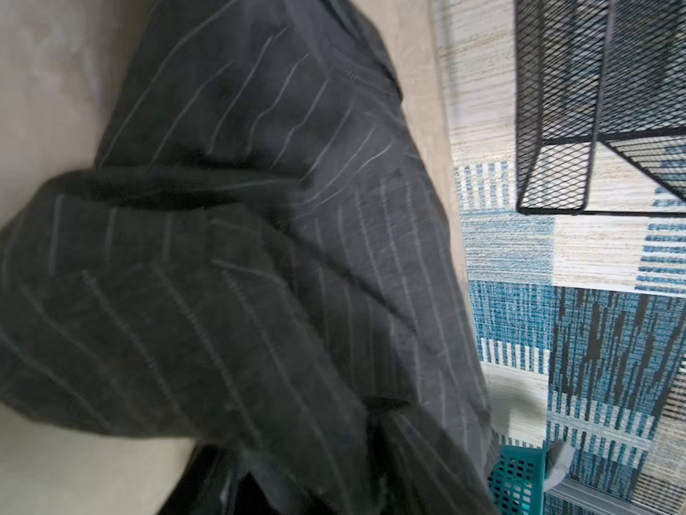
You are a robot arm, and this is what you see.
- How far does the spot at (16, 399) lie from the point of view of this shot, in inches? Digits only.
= 3.0
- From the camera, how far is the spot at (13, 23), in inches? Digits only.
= 2.9
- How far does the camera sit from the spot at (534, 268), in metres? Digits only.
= 0.502
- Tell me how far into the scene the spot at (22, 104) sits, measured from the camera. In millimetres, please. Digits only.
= 76
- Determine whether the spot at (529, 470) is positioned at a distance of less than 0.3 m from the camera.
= no
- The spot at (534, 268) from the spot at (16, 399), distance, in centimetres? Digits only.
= 55.8
